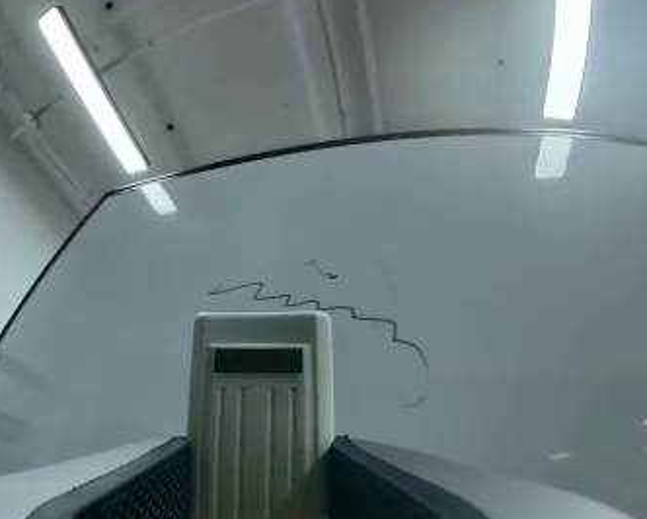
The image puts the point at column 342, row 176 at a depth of 397mm.
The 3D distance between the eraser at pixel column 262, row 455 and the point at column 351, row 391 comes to 130mm.
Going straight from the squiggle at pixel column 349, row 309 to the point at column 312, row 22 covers 2002mm.
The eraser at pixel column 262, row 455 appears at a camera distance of 80mm.
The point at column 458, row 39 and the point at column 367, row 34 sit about 644mm from each other.
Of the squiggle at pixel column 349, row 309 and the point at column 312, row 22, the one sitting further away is the point at column 312, row 22.
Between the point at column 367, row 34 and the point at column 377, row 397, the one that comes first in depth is the point at column 377, row 397.
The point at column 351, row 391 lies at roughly 200mm from the camera.
